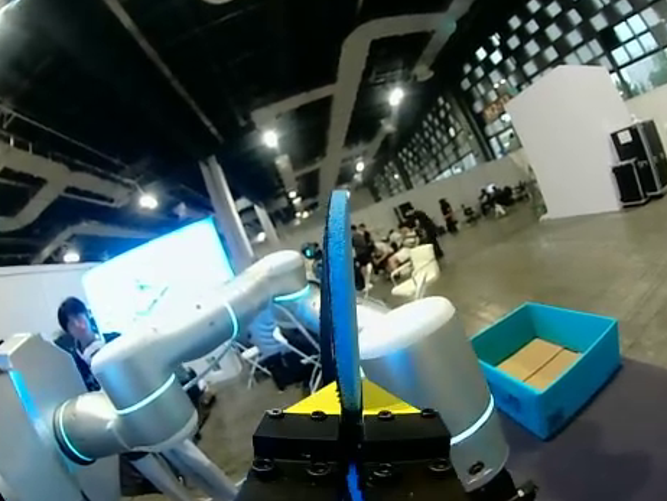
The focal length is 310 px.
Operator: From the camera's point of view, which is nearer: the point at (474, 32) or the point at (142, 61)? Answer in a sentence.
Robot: Of the point at (142, 61) and the point at (474, 32), the one nearer the lens is the point at (142, 61).
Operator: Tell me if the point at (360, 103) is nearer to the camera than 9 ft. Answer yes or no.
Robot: No
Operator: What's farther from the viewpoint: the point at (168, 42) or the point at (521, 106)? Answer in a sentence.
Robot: Of the point at (168, 42) and the point at (521, 106), the one sitting further away is the point at (521, 106).
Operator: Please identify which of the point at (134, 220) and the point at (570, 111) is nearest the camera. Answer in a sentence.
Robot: Of the two, the point at (134, 220) and the point at (570, 111), the one nearest the camera is the point at (570, 111).
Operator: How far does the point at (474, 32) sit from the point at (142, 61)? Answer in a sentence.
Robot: The actual distance between the point at (142, 61) and the point at (474, 32) is close to 21.4 ft.
